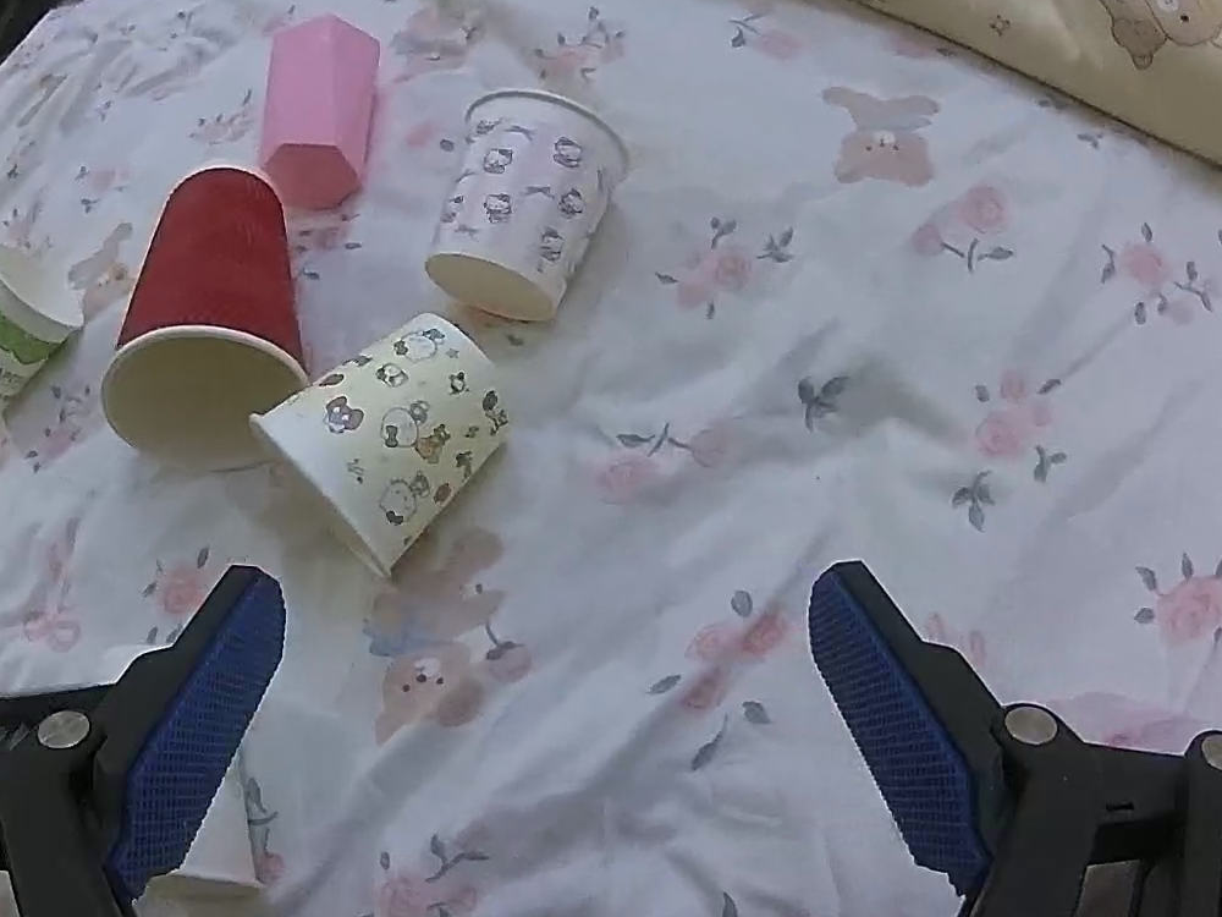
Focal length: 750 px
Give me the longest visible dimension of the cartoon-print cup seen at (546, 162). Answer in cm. 8.8
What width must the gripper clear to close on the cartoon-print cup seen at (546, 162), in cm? 5.7
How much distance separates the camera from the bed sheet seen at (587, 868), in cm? 18.8
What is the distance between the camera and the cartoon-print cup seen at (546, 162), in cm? 27.1
